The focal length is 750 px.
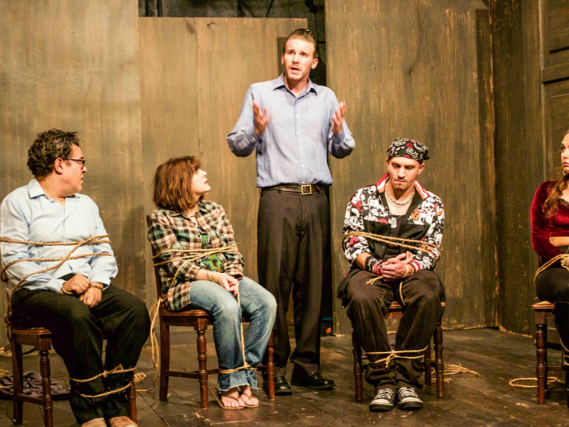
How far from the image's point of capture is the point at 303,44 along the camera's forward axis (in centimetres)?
391

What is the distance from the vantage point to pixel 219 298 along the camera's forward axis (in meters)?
3.54

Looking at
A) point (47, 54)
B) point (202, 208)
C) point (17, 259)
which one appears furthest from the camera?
point (47, 54)

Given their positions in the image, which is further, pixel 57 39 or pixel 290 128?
pixel 57 39

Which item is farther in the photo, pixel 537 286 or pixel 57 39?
pixel 57 39

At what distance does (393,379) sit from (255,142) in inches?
55.8

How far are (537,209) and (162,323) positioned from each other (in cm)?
200

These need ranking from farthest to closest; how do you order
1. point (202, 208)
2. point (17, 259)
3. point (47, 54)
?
1. point (47, 54)
2. point (202, 208)
3. point (17, 259)

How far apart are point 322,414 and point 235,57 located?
3.03 metres

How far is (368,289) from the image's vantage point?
11.8 ft

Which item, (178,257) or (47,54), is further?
(47,54)

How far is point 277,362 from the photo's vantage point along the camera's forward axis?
395 centimetres

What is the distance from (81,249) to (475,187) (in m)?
3.26

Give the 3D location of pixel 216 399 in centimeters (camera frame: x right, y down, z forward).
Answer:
(-35, 94, 378)

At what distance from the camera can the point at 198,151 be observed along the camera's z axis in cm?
551

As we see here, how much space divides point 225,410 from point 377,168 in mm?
2506

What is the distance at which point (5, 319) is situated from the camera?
3453mm

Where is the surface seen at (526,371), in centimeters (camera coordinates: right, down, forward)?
(136, 89, 418)

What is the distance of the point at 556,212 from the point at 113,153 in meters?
2.86

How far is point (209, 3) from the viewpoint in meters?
5.81

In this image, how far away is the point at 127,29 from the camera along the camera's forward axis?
5.03 meters

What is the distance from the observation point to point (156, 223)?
3723mm

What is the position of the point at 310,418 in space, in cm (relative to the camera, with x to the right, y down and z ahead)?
(12, 91, 333)
